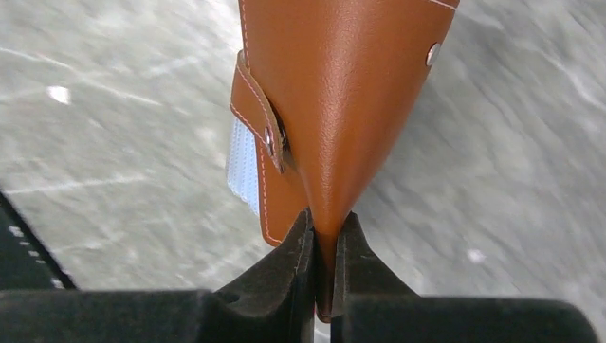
Query: Pixel (539, 307) is less than 0.02m from camera, true?
Result: no
Query: How far away does pixel (431, 47) sit from the point where this was shot?
Result: ~0.106m
Query: What depth does the camera see pixel (257, 286) at?
Result: ~0.082m
Query: Report the depth value at pixel (55, 203).
Result: ~0.241m
Query: How far is pixel (179, 75) from me, looking through this camera?
Result: ~0.197m
Query: How far is pixel (431, 47) to pixel (257, 286)?
Result: ~0.074m
Query: Seen from the camera, which is farther off, pixel (514, 271) or pixel (114, 142)?
Result: pixel (114, 142)
Query: I want to know how far pixel (179, 75) is from pixel (539, 307).
Result: ~0.190m
